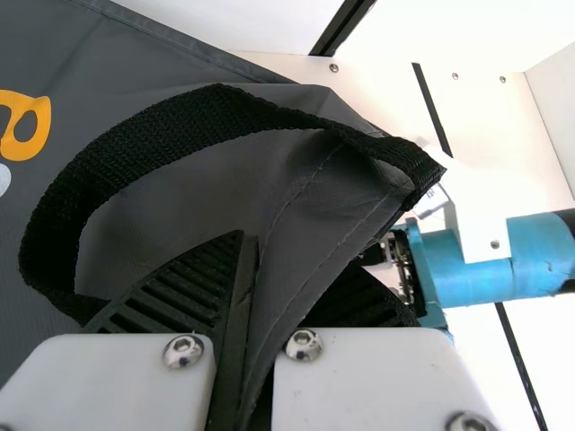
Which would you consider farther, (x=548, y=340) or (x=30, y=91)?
(x=548, y=340)

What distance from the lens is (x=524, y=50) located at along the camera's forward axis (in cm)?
62.3

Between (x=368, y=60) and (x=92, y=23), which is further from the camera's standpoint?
(x=368, y=60)

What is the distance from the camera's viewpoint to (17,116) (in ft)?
0.89

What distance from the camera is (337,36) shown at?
0.46 meters

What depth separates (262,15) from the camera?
0.39 metres

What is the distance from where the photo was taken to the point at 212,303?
0.09 meters

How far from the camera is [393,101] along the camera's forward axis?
0.52 m

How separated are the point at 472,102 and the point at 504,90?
11.3 cm

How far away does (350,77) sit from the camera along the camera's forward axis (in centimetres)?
49.9

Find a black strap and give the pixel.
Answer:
[135, 148]

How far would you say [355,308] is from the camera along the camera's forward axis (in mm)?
90

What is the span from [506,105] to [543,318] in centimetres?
38.0

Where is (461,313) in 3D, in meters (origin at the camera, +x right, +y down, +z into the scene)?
(0.233, 0.139, 0.467)

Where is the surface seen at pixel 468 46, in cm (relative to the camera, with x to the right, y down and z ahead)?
(29.4, -26.6, 56.4)

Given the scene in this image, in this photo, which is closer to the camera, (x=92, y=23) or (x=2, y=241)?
(x=2, y=241)

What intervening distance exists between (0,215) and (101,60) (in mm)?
151

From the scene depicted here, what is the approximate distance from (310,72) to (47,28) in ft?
0.97
